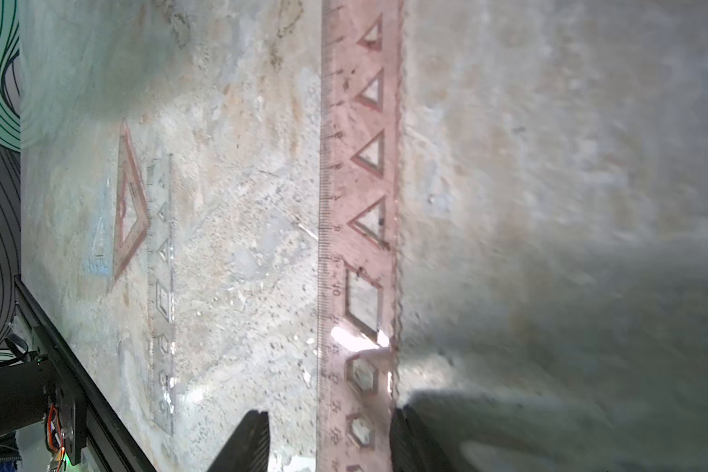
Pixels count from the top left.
Q: Which way, left or right, should the pinkish stencil ruler seen at (x=358, y=215) be dragged across the image to reach the pink triangle seen at (x=129, y=205)?
A: Left
Q: Destination is the pink triangle seen at (x=129, y=205). Moving the pinkish stencil ruler seen at (x=358, y=215) there: closer to the camera or farther from the camera?
A: Farther
Q: Which way in the image should the gripper move, vertically, to back off from the pink triangle seen at (x=129, y=205)? Reply with up or down.
A: Down
